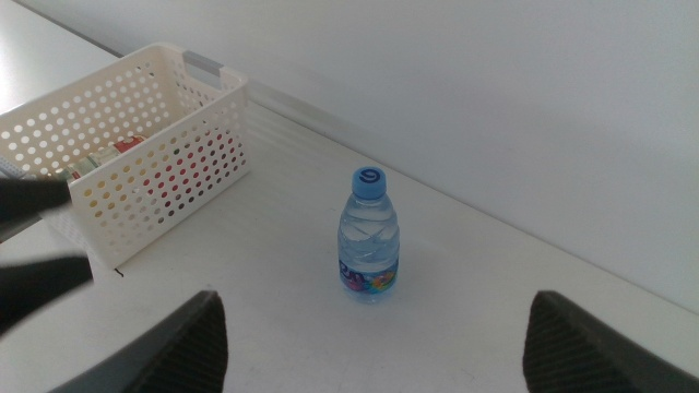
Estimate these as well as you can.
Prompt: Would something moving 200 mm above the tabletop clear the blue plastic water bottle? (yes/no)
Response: Yes

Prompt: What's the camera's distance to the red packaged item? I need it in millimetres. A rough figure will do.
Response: Estimated at 713 mm.

